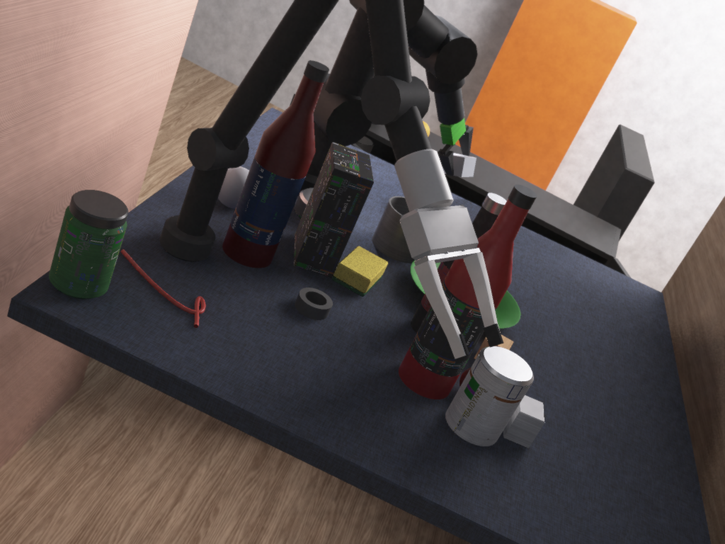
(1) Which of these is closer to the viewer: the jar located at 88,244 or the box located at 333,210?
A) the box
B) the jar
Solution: B
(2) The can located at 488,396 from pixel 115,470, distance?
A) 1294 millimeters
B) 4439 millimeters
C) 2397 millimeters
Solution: A
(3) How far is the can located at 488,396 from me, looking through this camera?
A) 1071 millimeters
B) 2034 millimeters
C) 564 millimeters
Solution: A
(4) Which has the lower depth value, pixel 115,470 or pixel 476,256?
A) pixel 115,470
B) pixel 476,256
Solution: B
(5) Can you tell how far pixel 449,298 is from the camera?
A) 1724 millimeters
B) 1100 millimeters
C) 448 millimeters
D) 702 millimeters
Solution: B
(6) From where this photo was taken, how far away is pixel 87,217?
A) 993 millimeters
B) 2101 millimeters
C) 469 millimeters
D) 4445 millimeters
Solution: A
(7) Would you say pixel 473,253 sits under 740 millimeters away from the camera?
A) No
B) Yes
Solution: A
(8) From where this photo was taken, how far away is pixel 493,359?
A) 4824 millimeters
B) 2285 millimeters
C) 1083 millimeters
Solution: C
